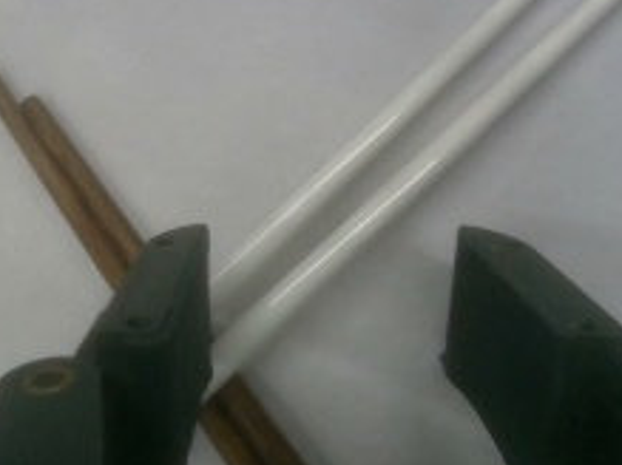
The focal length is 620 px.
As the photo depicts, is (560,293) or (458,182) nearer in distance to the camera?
(560,293)

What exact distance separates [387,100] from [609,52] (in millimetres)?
42

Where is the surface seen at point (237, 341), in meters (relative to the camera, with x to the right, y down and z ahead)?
(-0.014, 0.021, 0.119)

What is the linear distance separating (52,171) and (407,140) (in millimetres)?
73

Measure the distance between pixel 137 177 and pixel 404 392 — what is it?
0.223 ft

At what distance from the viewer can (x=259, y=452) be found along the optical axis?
0.370 feet

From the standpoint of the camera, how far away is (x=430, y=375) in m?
0.115

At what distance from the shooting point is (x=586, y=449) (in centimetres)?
7.1

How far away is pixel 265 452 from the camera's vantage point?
11.3cm

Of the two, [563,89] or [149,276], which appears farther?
[563,89]

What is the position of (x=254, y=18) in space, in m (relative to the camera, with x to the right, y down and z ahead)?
(-0.012, -0.045, 0.128)

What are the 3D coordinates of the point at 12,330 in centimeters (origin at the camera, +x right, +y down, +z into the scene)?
(-6.2, 2.0, 12.4)

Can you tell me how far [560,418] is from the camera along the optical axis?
69 millimetres

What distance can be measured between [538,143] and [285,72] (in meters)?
0.051

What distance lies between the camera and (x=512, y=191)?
4.66 inches

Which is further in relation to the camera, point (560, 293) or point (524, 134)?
point (524, 134)

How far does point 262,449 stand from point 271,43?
8.0cm

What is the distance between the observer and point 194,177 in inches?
4.91

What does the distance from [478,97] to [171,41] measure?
6.4 centimetres

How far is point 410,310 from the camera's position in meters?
0.117

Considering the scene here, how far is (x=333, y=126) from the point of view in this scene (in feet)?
0.405
